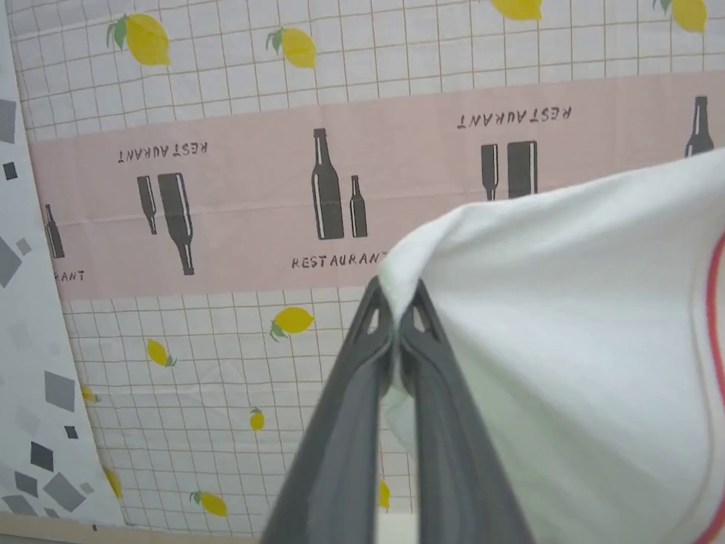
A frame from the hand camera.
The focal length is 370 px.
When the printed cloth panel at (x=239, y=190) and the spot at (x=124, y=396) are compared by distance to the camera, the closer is the printed cloth panel at (x=239, y=190).
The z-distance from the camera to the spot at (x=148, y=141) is 25.7 in.
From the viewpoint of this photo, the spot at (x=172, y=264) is 27.6 in away.
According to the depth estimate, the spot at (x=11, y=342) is 31.3 in from the camera.
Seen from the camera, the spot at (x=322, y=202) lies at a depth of 25.1 in.
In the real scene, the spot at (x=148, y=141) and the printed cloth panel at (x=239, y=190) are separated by 7.2 in, point to point.
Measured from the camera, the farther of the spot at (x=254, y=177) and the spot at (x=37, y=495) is the spot at (x=37, y=495).
